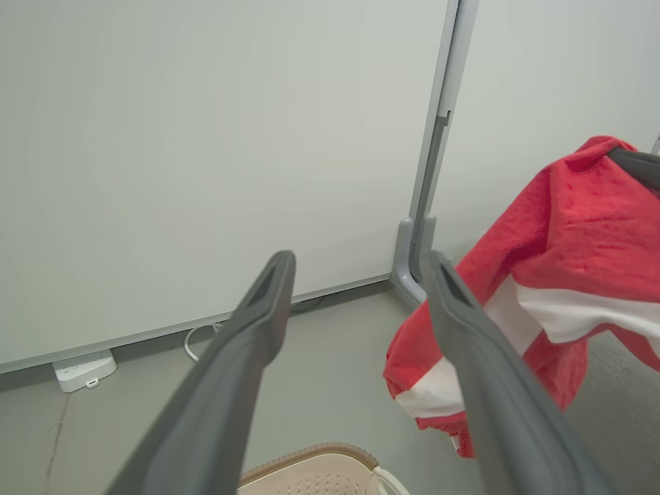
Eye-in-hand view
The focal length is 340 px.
[INFO] the spot at pixel <621, 417> camera distance: 33.4 centimetres
[INFO] the spot at pixel <380, 172> camera distance: 72.9 centimetres
[INFO] the spot at pixel <449, 310> camera distance: 7.2 centimetres
[INFO] the spot at pixel <518, 314> camera distance: 18.1 centimetres
[INFO] the spot at pixel <201, 321> camera distance: 72.5 centimetres
[INFO] the spot at pixel <327, 311> camera distance: 87.5 centimetres
[INFO] depth to the spot at pixel <445, 105>: 71.4 centimetres
[INFO] point-to-point distance the spot at pixel <449, 310>–the spot at pixel <445, 105>: 75.8 centimetres
